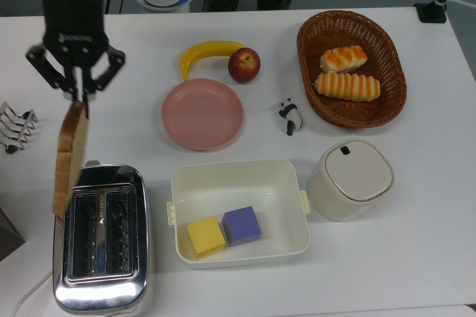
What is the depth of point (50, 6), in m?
0.469
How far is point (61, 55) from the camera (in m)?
0.512
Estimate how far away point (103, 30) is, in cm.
51.3
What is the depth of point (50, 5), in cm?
46.9
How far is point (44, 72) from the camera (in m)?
0.528
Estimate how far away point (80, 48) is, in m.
0.518
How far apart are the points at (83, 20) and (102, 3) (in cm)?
4.1
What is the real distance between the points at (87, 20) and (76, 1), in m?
0.026
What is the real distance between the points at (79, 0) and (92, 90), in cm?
12.9
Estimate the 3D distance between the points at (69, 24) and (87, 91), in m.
0.102
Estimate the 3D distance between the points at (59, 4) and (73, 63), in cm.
8.4
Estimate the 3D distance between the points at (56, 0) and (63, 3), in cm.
0.8
